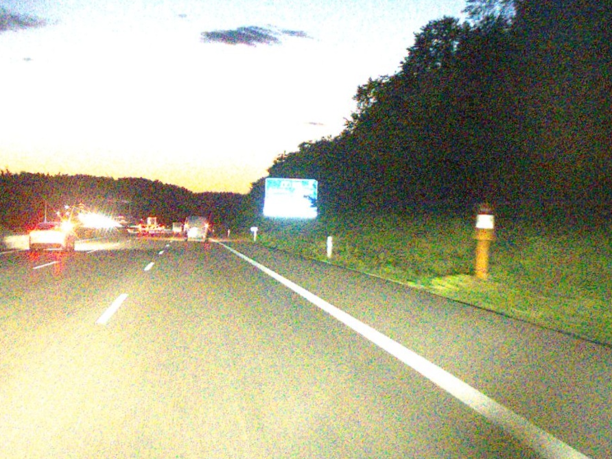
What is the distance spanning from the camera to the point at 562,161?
113ft

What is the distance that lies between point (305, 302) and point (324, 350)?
779 cm

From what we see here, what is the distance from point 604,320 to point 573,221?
17554mm

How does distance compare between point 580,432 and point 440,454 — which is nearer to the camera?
point 440,454

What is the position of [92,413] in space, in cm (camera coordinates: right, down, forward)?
(-167, 137, 859)

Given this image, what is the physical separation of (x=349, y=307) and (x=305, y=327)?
3870 millimetres

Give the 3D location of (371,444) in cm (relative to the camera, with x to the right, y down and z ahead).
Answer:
(44, 140, 765)

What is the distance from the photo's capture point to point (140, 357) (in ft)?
40.3

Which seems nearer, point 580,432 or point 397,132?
point 580,432

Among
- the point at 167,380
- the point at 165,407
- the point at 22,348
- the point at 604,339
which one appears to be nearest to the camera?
the point at 165,407

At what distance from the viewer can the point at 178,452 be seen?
23.9 ft

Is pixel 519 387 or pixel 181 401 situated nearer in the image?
pixel 181 401

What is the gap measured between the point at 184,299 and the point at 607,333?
827 centimetres

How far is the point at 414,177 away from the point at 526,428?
1752 inches

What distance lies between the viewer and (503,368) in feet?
39.5

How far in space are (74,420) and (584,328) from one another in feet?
35.1

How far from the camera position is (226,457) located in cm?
716

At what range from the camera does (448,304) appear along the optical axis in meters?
20.9

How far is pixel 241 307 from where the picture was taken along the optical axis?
63.7 ft

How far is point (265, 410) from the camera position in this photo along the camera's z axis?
8.90 meters

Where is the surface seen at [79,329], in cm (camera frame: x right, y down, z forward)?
(-313, 133, 1516)

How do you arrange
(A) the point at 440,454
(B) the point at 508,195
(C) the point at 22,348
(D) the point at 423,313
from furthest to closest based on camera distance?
(B) the point at 508,195, (D) the point at 423,313, (C) the point at 22,348, (A) the point at 440,454

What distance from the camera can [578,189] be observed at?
3501cm
